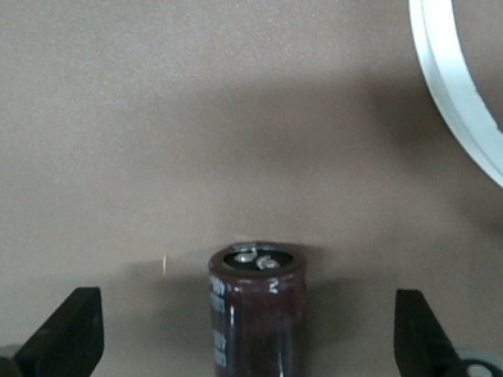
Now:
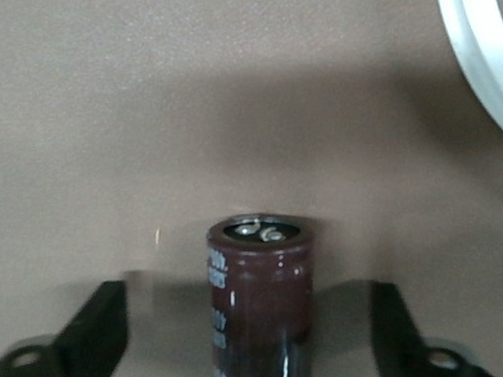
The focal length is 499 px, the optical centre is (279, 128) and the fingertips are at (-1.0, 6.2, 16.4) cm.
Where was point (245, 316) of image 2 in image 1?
[243, 338]
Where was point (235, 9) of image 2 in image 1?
[231, 27]
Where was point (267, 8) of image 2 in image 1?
[260, 25]
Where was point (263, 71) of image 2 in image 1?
[256, 88]
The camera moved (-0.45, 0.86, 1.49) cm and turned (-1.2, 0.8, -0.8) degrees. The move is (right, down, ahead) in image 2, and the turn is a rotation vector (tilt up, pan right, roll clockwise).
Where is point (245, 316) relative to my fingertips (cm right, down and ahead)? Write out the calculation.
Same point in image 1: (243, 338)
Lens distortion: small, but the shift is too small to rely on once the turn is undone
Depth ≈ 12.9 cm
Right of the camera = (x - centre x) · depth / focal length = (245 - 279) · 12.9 / 499 = -0.9 cm
Down from the camera = (y - centre y) · depth / focal length = (316 - 128) · 12.9 / 499 = 4.9 cm
Offset = (right, down, depth) - fingertips = (-0.9, 4.9, 12.9) - (-1.0, 6.2, 16.4) = (0.1, -1.3, -3.5) cm
Between the fingers? maybe
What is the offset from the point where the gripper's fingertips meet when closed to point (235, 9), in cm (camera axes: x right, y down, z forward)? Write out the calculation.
Same point in image 1: (231, 27)
Lens distortion: small
With the camera's turn undone = (231, 27) rotated by (1.2, -0.8, 0.8) degrees = (225, 15)
Parallax in x = 225 - 235 = -10 px
Pixels from centre = 225 - 279 = -54 px
Depth = (focal length · move right - pixels from centre · move ahead) / parallax = (499 · (-0.45) - (-54) · 1.49) / (-10) = (-224.55 - (-80.46)) / (-10) = -144.09 / (-10) = 14.4 cm
Right of the camera = (x - centre x) · depth / focal length = (235 - 279) · 14.4 / 499 = -1.3 cm
Down from the camera = (y - centre y) · depth / focal length = (9 - 128) · 14.4 / 499 = -3.4 cm
Offset = (right, down, depth) - fingertips = (-1.3, -3.4, 14.4) - (-1.0, 6.2, 16.4) = (-0.3, -9.6, -2.0) cm
Between the fingers? no
